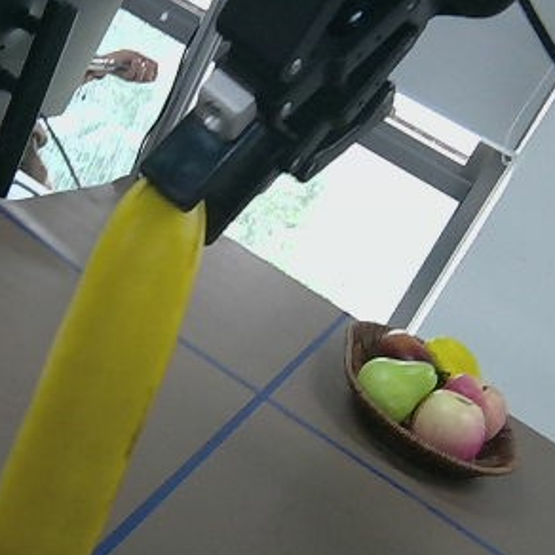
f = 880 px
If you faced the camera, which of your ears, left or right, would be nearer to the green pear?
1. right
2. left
2.
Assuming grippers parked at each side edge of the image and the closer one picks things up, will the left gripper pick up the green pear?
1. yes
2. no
2.
